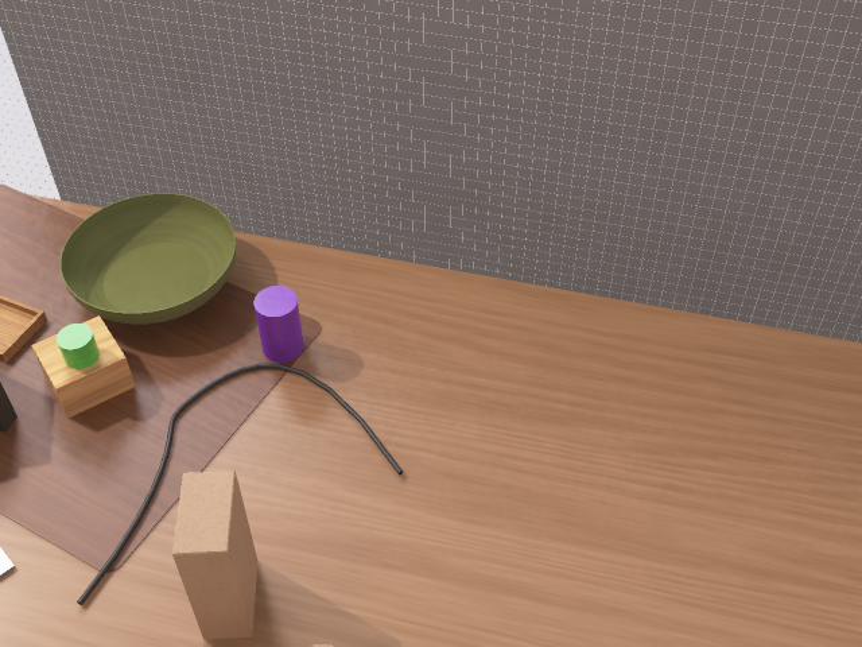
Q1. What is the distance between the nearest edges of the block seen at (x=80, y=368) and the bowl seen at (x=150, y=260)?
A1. 0.005 metres

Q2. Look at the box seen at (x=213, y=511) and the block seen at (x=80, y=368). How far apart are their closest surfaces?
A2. 0.202 metres

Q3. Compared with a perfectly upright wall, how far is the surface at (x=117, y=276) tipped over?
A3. 90 deg

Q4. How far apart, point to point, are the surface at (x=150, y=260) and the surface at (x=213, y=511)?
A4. 0.413 metres

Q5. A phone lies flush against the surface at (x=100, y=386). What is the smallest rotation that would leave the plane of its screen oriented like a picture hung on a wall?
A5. 0 deg

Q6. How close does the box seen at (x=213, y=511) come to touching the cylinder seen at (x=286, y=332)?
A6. 0.206 metres

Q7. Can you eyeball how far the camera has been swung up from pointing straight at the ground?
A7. 42 deg

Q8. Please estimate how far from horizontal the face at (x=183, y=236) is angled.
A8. 30 deg

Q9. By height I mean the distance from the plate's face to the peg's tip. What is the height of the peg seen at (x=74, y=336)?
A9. 0.027 metres

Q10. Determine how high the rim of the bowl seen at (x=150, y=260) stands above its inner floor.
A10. 0.039 metres

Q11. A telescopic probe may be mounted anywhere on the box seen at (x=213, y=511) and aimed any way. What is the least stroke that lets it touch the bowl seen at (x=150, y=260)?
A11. 0.245 metres

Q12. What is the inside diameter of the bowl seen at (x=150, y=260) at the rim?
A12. 0.165 metres

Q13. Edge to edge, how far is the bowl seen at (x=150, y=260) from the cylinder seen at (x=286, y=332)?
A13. 0.056 metres

